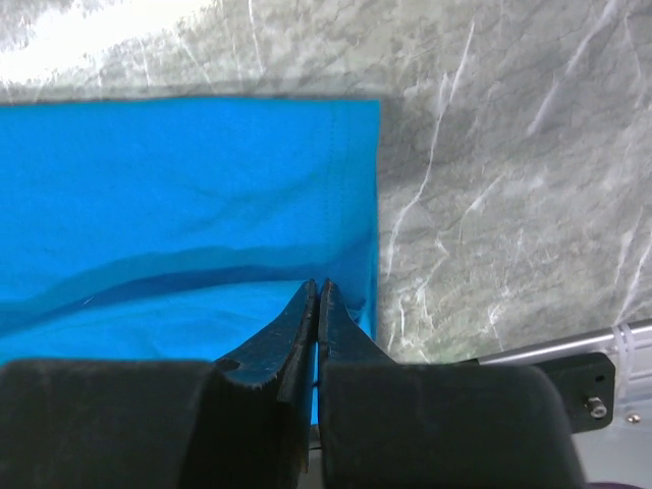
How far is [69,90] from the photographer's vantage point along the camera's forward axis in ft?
0.582

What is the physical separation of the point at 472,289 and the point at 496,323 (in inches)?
1.27

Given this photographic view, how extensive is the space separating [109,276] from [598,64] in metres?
0.262

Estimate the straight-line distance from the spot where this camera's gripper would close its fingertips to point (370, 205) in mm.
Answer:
68

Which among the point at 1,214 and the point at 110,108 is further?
the point at 1,214

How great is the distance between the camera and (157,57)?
17.1 centimetres

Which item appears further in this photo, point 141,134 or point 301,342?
point 141,134

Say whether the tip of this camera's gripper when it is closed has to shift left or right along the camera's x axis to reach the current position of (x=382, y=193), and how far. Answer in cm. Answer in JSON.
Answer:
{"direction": "right", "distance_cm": 3.0}

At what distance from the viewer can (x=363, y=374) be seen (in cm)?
3.3

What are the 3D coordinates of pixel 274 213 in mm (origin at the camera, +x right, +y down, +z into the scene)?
(-30, -15, 203)

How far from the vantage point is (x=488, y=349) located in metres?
0.256

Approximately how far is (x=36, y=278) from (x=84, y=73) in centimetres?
11.7

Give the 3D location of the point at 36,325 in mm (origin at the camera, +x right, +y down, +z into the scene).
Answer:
(-174, 49, 231)

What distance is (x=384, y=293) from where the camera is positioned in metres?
0.234

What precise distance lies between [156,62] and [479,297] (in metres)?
0.207

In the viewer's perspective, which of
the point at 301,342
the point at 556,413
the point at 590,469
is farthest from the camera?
the point at 590,469

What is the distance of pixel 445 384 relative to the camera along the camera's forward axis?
0.033m

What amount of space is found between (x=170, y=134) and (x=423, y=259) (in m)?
0.143

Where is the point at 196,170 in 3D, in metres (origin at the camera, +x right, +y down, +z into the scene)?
(-0.066, -0.034, 0.192)

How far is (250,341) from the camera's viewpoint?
9.1 centimetres

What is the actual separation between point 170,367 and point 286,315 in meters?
0.075

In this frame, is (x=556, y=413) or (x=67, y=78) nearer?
(x=556, y=413)

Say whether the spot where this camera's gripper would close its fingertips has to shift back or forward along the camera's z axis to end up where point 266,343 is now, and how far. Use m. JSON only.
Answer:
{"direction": "back", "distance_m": 0.061}

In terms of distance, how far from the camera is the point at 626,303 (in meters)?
0.238

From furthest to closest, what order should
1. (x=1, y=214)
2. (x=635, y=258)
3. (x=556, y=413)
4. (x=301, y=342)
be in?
(x=635, y=258) > (x=1, y=214) > (x=301, y=342) > (x=556, y=413)

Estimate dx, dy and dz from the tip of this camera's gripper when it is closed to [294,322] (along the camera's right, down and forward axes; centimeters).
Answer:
(-0.5, 0.2, -4.7)

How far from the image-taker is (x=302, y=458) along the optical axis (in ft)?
0.256
